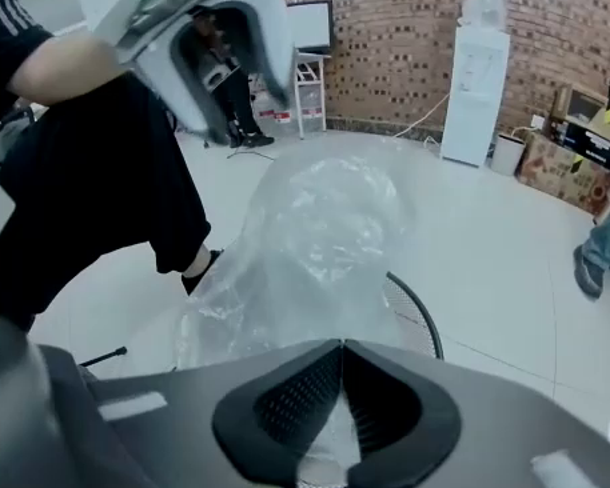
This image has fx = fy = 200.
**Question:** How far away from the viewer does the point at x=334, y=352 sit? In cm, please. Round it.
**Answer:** 10

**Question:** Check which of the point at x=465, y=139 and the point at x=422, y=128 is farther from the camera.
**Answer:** point at x=422, y=128

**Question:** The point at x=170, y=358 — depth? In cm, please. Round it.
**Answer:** 44

